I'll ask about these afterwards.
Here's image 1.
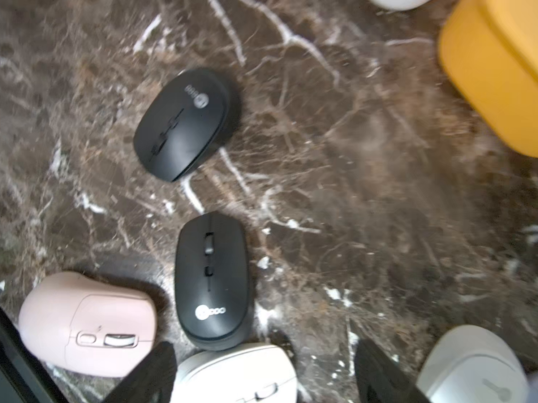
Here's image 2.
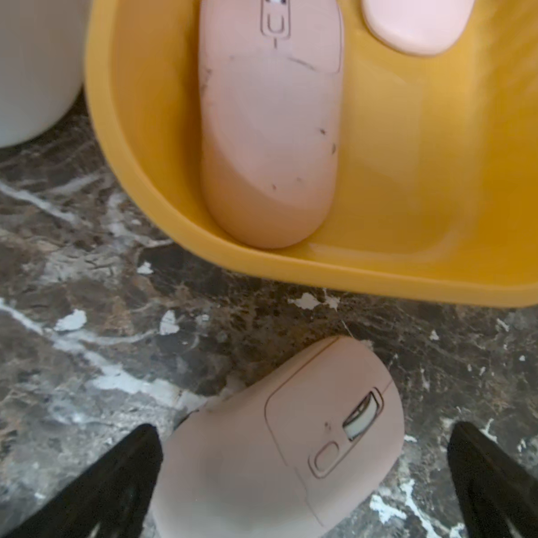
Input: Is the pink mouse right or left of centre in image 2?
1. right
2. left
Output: 1
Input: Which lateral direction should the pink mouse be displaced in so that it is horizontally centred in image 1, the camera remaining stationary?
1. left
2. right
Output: 2
